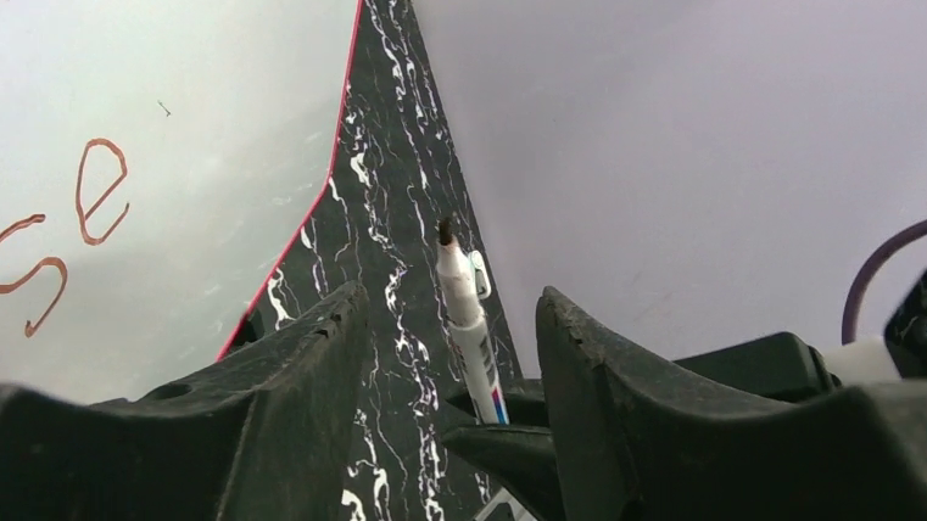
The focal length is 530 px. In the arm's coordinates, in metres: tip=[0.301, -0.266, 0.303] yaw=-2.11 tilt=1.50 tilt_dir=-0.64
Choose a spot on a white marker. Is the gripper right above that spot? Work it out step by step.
White marker: pixel (465, 286)
Spot straight below the gripper: (20, 426)
Error right in the picture ~ -0.013 m (measured parallel to the ground, though from here the point appears right of the landing spot)
Error up in the picture ~ -0.006 m (measured parallel to the ground, though from here the point appears above the landing spot)
Picture right, in the arm's axes = (cos(yaw), sin(yaw)) = (cos(-2.11), sin(-2.11)) = (-0.513, -0.858)
Picture up, in the arm's axes = (-sin(yaw), cos(yaw)) = (0.858, -0.513)
Move = error right * picture right + error up * picture up = -0.013 * (-0.513, -0.858) + (-0.006) * (0.858, -0.513) = (0.002, 0.014) m
Target = tip + move = (0.301, -0.266) + (0.002, 0.014) = (0.303, -0.252) m
Length of the move = sqrt(0.002**2 + 0.014**2) = 0.014 m
Lined up (within 0.02 m)? 0.014 < 0.02, so yes
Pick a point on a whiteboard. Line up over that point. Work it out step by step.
Whiteboard: pixel (150, 52)
Spot straight below the gripper: (20, 426)
Error right in the picture ~ -0.073 m (measured parallel to the ground, though from here the point appears right of the landing spot)
Error up in the picture ~ 0.082 m
Picture right, in the arm's axes = (cos(yaw), sin(yaw)) = (cos(-2.11), sin(-2.11)) = (-0.513, -0.858)
Picture up, in the arm's axes = (-sin(yaw), cos(yaw)) = (0.858, -0.513)
Move = error right * picture right + error up * picture up = -0.073 * (-0.513, -0.858) + 0.082 * (0.858, -0.513) = (0.108, 0.021) m
Target = tip + move = (0.301, -0.266) + (0.108, 0.021) = (0.409, -0.245) m
Length of the move = sqrt(0.108**2 + 0.021**2) = 0.110 m
Already lined up (within 0.02 m)? 0.110 >= 0.02, so no
